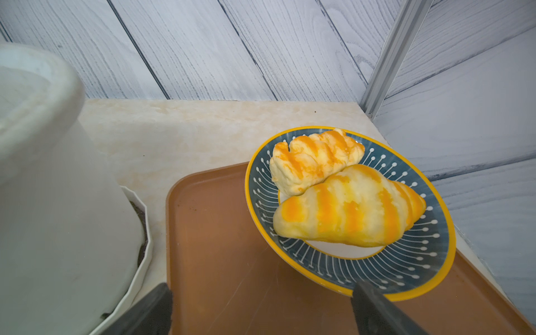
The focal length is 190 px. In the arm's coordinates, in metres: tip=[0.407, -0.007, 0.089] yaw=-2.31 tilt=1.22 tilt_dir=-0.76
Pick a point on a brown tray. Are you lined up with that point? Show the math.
Brown tray: at (231, 261)
Where the gripper would land if lowered vertically: (260, 316)
Error right in the picture ≈ -0.027 m
Error up in the picture ≈ 0.039 m
Picture right, in the arm's axes = (cos(yaw), sin(yaw)) = (cos(-2.31), sin(-2.31)) = (-0.674, -0.739)
Picture up, in the arm's axes = (-sin(yaw), cos(yaw)) = (0.739, -0.674)
Move = error right × picture right + error up × picture up = -0.027 × (-0.674, -0.739) + 0.039 × (0.739, -0.674) = (0.047, -0.006) m
Target = tip + move = (0.407, -0.007) + (0.047, -0.006) = (0.454, -0.013) m
Distance to move = √(0.047² + (-0.006)²) = 0.047 m
Lined up (within 0.02 m)? 0.047 ≥ 0.02, so no
